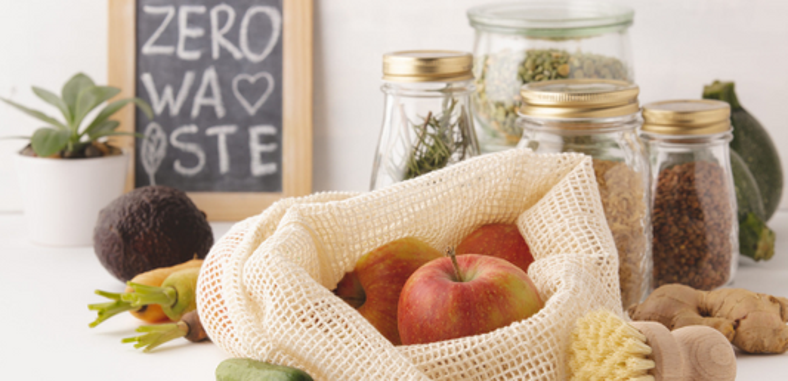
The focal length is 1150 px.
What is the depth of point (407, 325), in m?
0.638
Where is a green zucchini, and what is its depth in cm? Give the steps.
Pixel: (751, 146)
Edges: (720, 81), (778, 206)
Size in the image = sqrt((778 - 720)^2 + (206 - 81)^2) = 138 px
True size ≈ 11.3 cm
Depth = focal length * true size / size in the image = 1150 * 11.3 / 138 = 94.2 cm
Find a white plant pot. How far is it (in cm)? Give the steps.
Pixel: (68, 195)
Edges: (25, 219), (127, 163)
Size in the image = sqrt((127 - 25)^2 + (219 - 163)^2) = 116 px
True size ≈ 9.8 cm
Depth = focal length * true size / size in the image = 1150 * 9.8 / 116 = 97.2 cm
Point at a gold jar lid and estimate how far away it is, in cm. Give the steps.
Pixel: (578, 99)
Edges: (522, 99), (636, 98)
Size in the image = sqrt((636 - 522)^2 + (99 - 98)^2) = 114 px
True size ≈ 7.3 cm
Depth = focal length * true size / size in the image = 1150 * 7.3 / 114 = 73.6 cm
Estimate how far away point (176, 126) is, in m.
1.089
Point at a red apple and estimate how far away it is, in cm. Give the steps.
Pixel: (464, 299)
Edges: (398, 312), (532, 285)
Size in the image = sqrt((532 - 398)^2 + (312 - 285)^2) = 137 px
True size ≈ 7.5 cm
Depth = focal length * true size / size in the image = 1150 * 7.5 / 137 = 63.0 cm
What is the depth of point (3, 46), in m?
1.102
